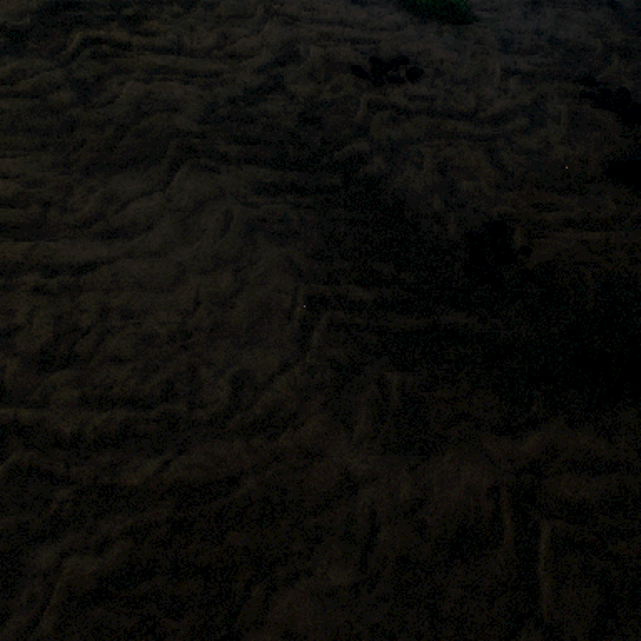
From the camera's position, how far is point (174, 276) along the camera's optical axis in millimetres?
2815

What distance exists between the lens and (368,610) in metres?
1.64

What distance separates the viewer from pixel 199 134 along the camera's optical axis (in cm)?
361

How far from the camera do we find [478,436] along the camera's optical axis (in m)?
2.10

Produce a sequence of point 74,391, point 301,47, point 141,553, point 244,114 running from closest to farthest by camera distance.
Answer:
1. point 141,553
2. point 74,391
3. point 244,114
4. point 301,47

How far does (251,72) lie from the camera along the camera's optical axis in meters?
4.17

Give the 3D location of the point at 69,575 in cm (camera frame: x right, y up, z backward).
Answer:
(-82, -85, -181)

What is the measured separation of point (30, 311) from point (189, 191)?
3.54ft

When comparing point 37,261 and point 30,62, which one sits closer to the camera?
point 37,261

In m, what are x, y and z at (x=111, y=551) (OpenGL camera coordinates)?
(-0.71, -0.80, -1.87)

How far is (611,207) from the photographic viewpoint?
3.40m

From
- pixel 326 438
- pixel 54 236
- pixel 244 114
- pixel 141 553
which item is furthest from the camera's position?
pixel 244 114

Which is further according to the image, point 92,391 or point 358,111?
point 358,111

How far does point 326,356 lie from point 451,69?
312cm

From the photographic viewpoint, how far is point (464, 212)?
331 cm

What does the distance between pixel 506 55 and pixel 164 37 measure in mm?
2758

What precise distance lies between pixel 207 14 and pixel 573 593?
15.5 feet

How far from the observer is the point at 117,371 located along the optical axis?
2.40 metres

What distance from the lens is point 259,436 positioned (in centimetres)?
217

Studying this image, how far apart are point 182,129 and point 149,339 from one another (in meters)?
1.67

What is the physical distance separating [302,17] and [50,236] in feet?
9.75

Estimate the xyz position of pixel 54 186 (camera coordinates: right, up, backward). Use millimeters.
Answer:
(-1385, 685, -3180)

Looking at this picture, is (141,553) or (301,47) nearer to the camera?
(141,553)
